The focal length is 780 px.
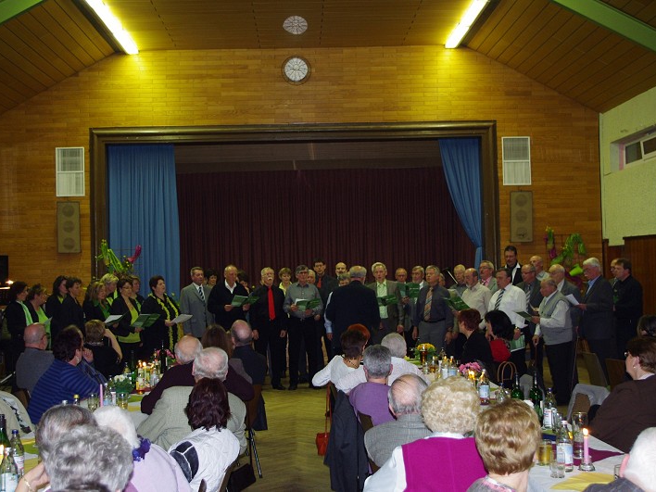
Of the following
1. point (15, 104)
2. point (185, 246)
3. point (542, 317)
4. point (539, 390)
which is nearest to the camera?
point (539, 390)

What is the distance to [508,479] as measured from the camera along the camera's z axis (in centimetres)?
265

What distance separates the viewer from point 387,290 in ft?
37.0

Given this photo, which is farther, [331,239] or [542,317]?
[331,239]

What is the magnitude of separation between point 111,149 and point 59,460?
11580 mm

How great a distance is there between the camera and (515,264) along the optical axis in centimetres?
1060

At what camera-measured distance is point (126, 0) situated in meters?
10.6

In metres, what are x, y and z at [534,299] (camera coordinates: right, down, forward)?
(2.56, 0.67, 9.77)

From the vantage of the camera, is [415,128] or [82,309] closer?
[82,309]

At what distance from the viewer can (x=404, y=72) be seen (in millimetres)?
12848

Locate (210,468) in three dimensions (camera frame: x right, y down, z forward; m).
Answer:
(-0.54, 1.03, 3.63)

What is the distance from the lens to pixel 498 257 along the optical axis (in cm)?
1269

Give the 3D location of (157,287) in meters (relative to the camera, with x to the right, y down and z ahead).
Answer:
(-2.23, 0.54, 10.21)

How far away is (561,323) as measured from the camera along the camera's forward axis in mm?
8767

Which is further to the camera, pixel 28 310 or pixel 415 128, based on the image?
pixel 415 128

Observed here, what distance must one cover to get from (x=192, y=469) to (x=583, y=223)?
1050cm

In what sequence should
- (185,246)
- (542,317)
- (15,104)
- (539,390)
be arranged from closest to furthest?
(539,390) → (542,317) → (15,104) → (185,246)

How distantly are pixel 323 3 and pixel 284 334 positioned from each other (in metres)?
4.65

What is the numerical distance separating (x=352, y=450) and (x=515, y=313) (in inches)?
179

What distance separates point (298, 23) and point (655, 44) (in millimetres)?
4993

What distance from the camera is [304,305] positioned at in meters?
10.6

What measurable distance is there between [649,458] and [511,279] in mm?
7755

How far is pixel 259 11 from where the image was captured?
438 inches
